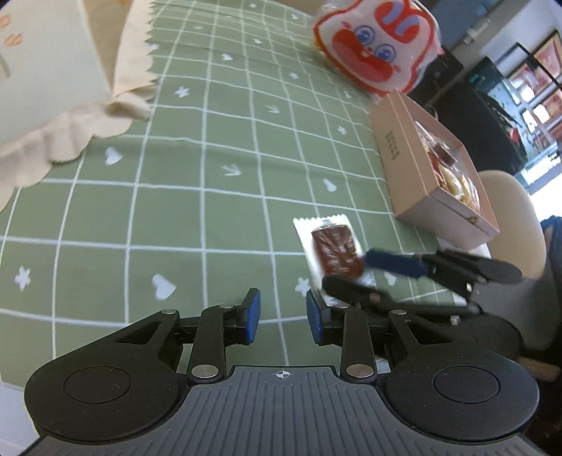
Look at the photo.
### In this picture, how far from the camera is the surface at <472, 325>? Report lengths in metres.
About 0.109 m.

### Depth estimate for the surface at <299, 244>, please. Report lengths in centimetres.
About 20.6 cm.

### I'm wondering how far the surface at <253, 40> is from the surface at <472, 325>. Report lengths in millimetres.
About 454 mm.

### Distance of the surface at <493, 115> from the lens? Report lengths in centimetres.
About 137.8 cm.

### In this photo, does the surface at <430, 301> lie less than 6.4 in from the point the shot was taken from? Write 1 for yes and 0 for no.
0

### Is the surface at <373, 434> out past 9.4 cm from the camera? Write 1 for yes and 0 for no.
0

